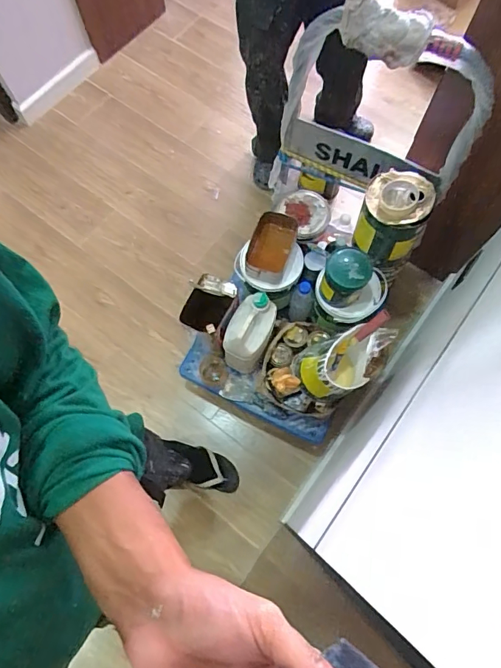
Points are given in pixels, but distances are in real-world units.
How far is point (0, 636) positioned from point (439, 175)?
1.11m

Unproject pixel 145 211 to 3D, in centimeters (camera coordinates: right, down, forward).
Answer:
(-39.4, -45.8, 165.7)

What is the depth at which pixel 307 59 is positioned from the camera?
98.9 cm

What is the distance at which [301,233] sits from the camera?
4.105 ft

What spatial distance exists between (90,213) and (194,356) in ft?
2.55

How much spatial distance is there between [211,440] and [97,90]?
1515mm

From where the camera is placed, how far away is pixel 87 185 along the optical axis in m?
1.73

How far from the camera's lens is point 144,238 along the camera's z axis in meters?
1.61

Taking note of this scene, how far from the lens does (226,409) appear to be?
4.644 feet

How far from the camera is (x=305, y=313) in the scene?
1277mm

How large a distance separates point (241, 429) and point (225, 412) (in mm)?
71

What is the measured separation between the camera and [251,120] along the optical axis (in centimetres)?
162.4

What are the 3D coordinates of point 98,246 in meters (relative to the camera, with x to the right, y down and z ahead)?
(-0.554, -0.320, 1.611)

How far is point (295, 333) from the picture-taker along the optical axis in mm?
1246

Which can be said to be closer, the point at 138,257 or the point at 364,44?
the point at 364,44

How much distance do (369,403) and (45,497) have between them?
1.08 meters

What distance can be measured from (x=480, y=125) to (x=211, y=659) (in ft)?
3.44

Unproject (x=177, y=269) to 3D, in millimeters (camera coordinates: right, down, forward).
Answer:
(-257, -229, 1568)

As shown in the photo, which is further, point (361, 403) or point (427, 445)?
point (361, 403)

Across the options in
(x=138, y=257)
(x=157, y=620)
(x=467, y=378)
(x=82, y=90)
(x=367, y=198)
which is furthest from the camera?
(x=82, y=90)

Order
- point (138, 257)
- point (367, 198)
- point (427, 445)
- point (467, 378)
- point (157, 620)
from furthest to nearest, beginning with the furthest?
point (138, 257)
point (367, 198)
point (427, 445)
point (467, 378)
point (157, 620)

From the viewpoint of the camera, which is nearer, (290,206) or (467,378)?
(467,378)

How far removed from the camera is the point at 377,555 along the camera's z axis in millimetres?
792
